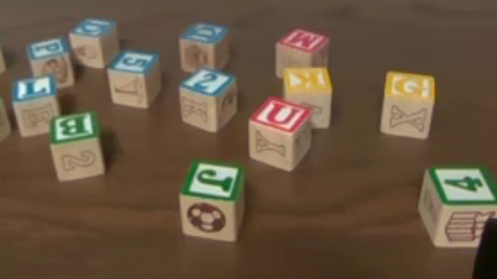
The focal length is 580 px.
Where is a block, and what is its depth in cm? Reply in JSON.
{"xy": [462, 199], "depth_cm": 29.1}
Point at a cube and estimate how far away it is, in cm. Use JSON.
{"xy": [75, 135], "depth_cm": 36.3}
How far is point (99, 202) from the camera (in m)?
0.35
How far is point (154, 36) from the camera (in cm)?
53.1
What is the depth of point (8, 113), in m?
0.44
